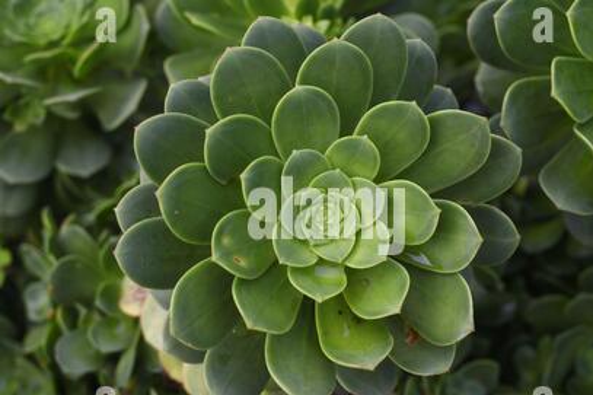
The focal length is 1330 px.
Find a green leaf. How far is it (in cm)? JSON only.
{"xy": [300, 362], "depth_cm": 65.8}
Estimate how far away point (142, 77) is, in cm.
83.3
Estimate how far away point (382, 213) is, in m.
0.658
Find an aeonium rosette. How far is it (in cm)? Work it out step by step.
Pixel: (313, 216)
Edge pixels: (159, 347), (450, 96)
Span in the image = sqrt((450 - 159)^2 + (347 - 96)^2) = 384 px
Real span: about 19.0 cm
Distance = focal length * real span / span in the image = 1330 * 19.0 / 384 = 65.8 cm
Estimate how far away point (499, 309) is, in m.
0.835
